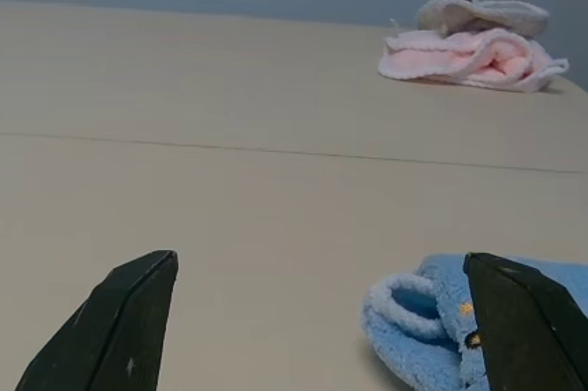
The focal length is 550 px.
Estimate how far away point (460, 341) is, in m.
0.196
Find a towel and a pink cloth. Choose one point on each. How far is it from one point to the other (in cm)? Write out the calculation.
Towel: pixel (448, 14), depth ≈ 66.9 cm
Pink cloth: pixel (494, 60), depth ≈ 65.0 cm
Gap across the image ≈ 7.9 cm
Depth gap = 66.9 − 65.0 = 1.9 cm
Straight-line distance = √(gap across the image² + depth gap²) = √(7.9² + 1.9²) = 8.1 cm
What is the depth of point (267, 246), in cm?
31.0
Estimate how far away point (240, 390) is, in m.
0.217
